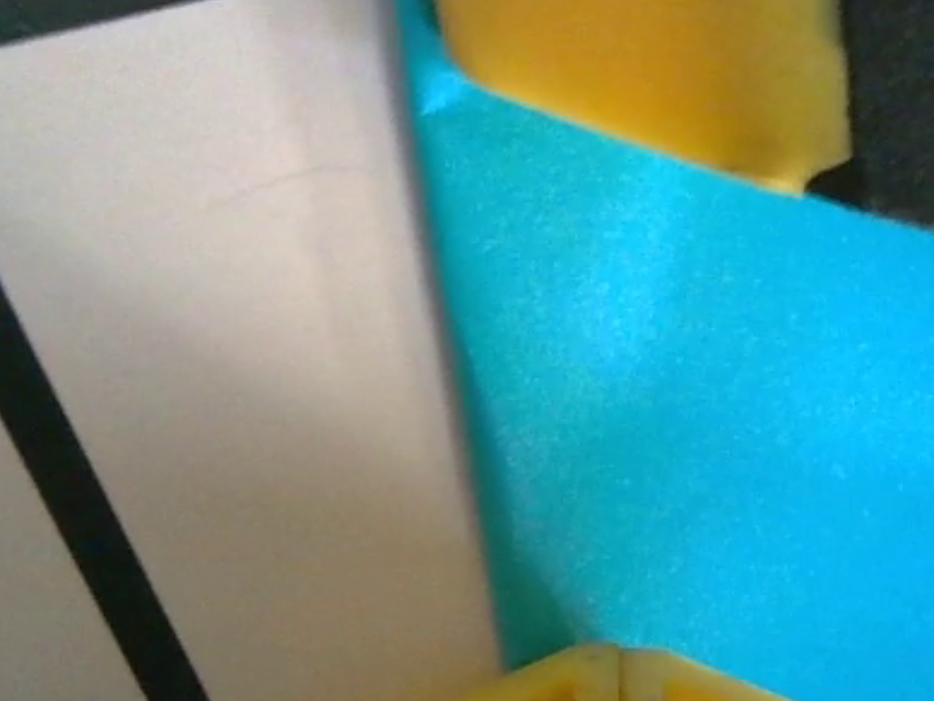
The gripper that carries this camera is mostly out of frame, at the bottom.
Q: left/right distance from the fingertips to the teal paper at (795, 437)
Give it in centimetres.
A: 2.0 cm right
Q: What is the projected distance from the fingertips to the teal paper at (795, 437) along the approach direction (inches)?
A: 0.8 in
